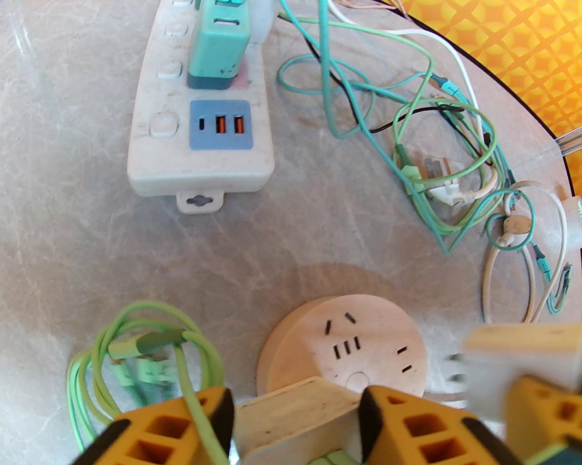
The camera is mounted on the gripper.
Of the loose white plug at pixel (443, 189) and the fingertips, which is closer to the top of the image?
The loose white plug at pixel (443, 189) is nearer the top of the image than the fingertips.

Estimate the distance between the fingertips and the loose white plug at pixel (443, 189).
Something like 19.0 cm.

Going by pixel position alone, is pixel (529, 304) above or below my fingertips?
In the picture, pixel (529, 304) is above the fingertips.

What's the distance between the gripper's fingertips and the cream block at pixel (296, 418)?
The gap is 1.9 cm.

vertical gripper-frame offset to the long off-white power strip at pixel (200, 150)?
Offset is 5.9 cm up.

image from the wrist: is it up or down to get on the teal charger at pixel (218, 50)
In the picture, up.

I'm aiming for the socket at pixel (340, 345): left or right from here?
Looks like right.

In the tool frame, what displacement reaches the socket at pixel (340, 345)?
Shift 3.4 cm to the right, 3.3 cm down and 4.7 cm forward.

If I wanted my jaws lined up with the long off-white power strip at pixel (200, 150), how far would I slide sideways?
3.5 cm to the left, more or less.

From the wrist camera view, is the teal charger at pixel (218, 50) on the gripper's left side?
Yes

